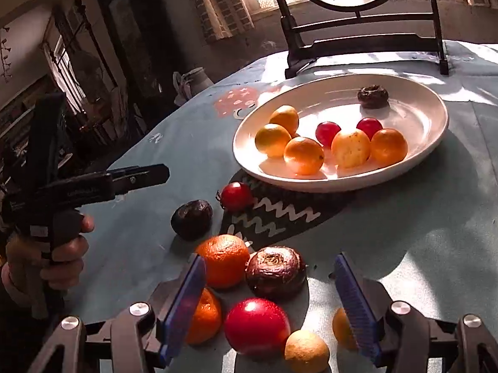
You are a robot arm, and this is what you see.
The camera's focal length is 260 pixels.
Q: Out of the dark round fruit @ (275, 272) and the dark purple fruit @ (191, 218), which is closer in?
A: the dark round fruit
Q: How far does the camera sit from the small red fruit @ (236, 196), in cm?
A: 25.0 centimetres
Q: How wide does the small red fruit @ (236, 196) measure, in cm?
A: 3.3 centimetres
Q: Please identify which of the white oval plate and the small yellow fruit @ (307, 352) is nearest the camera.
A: the small yellow fruit
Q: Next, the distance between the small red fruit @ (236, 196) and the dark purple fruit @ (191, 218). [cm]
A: 4.9 centimetres
